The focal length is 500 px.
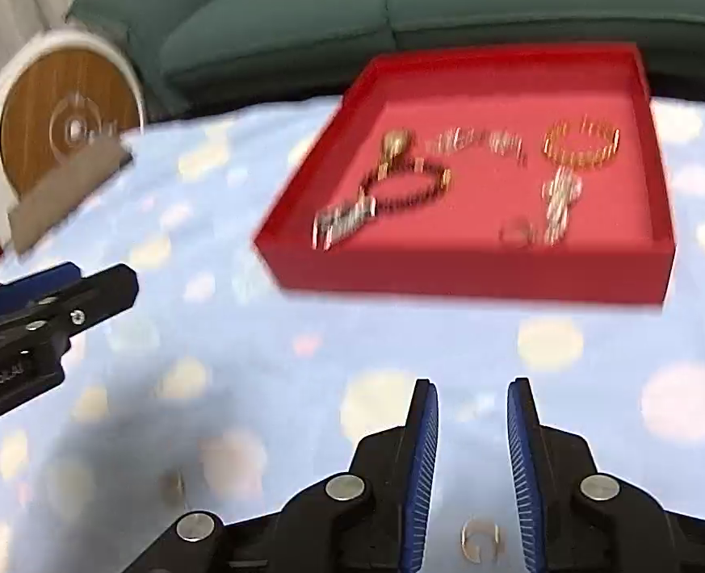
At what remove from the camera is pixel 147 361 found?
34.1 cm

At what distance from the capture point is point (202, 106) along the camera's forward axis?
135.0cm

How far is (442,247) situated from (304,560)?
0.656ft

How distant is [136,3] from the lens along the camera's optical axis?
45.55 inches

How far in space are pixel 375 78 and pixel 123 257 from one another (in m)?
0.29

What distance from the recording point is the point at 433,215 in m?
0.34

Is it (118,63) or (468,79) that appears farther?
(118,63)

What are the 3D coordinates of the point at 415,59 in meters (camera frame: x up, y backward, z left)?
(0.205, -0.415, -0.050)

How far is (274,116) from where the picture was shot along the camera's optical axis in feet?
1.72

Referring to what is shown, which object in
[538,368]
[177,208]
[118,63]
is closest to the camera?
[538,368]

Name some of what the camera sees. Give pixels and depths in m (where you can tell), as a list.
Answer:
- tray (468, 279): 0.260 m
- ring (482, 540)

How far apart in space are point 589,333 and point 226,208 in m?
0.32

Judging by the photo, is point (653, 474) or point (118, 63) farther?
point (118, 63)

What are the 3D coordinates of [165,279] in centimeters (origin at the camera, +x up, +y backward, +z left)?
(0.4, -39.8, 15.8)

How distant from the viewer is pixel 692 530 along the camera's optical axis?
0.06 m

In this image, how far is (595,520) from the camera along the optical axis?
0.06 metres

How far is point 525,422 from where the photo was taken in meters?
0.09

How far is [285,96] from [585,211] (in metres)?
1.11
